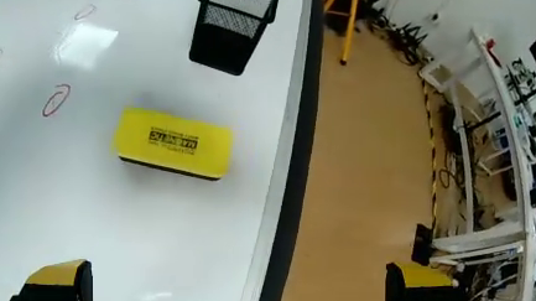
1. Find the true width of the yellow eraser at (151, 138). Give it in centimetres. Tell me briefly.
The yellow eraser at (151, 138) is roughly 5.1 cm across.
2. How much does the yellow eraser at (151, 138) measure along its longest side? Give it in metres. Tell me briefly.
Measured end to end, the yellow eraser at (151, 138) is approximately 0.110 m.
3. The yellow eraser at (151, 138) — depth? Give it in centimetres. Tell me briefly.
The range from the camera to the yellow eraser at (151, 138) is 23.1 cm.
